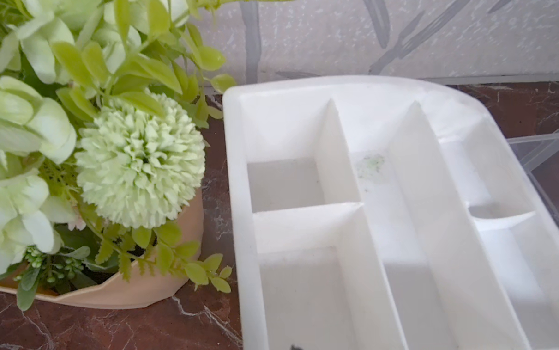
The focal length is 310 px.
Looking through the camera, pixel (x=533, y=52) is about fifty-eight centimetres away.
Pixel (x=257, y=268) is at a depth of thirteen centimetres.
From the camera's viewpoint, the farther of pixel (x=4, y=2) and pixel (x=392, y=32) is pixel (x=392, y=32).
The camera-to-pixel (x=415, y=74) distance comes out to fifty-nine centimetres.
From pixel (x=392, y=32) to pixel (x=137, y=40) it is forty-seven centimetres.
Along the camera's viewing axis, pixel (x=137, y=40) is thirteen centimetres out.
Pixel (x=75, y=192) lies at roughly thirteen centimetres from the camera.
